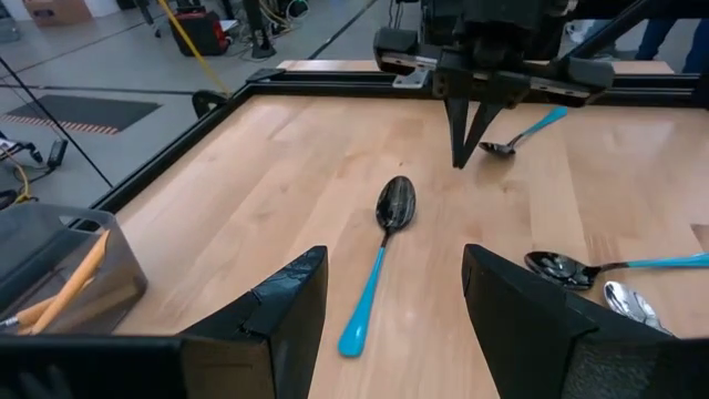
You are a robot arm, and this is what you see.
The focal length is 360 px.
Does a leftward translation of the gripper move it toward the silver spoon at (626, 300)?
No
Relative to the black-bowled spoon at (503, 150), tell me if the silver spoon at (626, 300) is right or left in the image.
Right
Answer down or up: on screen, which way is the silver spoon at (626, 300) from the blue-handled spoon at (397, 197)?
Down
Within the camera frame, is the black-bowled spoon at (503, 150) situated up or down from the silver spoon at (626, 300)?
Up
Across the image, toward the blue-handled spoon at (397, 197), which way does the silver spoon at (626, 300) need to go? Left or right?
Left
